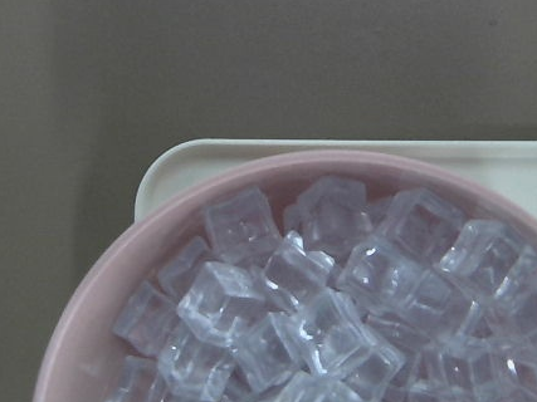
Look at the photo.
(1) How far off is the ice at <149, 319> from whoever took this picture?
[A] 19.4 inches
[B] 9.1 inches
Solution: [B] 9.1 inches
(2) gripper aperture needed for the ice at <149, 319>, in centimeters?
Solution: 2.0 centimeters.
